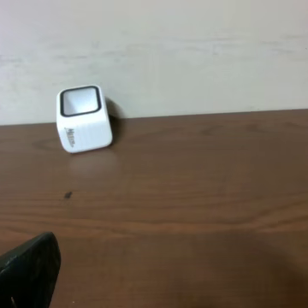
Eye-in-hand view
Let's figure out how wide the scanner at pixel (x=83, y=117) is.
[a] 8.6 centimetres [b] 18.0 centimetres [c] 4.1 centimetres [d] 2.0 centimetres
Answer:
[a] 8.6 centimetres
